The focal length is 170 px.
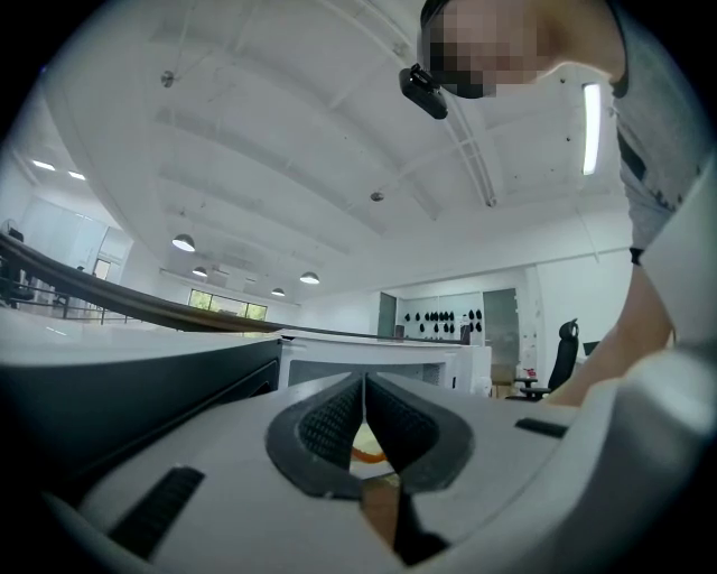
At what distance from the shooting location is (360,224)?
4.151 m

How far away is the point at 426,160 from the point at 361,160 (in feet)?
3.466

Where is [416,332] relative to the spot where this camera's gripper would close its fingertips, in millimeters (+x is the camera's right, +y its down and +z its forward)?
(1790, 1443, 5152)

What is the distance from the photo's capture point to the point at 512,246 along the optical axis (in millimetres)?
2292

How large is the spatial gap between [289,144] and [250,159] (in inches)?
34.84

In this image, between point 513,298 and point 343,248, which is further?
point 343,248

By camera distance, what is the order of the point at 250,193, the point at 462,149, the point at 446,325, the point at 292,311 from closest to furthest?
the point at 462,149 → the point at 250,193 → the point at 446,325 → the point at 292,311

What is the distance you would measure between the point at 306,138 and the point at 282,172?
0.794 m

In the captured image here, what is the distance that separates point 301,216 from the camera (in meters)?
3.966

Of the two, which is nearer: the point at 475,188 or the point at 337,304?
the point at 475,188

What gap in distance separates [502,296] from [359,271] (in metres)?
4.017

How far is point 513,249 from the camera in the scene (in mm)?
2277

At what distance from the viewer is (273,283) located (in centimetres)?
658.3

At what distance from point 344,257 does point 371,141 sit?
374.8 cm

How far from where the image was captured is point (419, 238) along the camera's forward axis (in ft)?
11.977

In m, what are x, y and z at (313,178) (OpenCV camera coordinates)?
(-0.923, -2.086, 2.890)

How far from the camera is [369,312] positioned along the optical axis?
4594 millimetres

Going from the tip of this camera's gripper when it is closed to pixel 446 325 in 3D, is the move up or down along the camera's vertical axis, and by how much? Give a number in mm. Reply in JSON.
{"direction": "down", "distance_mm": 1104}

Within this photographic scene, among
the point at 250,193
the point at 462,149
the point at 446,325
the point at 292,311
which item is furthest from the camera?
the point at 292,311

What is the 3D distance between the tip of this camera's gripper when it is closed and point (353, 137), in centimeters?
281.3

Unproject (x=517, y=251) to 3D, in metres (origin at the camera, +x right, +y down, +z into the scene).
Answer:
(2.637, -0.590, 2.234)

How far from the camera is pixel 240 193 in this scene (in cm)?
311.2

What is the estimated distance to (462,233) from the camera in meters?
2.967

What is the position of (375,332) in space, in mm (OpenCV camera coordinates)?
(410, 1260, 4534)

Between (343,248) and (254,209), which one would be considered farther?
(343,248)

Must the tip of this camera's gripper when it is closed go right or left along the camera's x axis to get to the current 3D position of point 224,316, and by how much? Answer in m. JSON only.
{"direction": "left", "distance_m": 0.436}

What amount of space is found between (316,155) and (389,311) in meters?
4.465
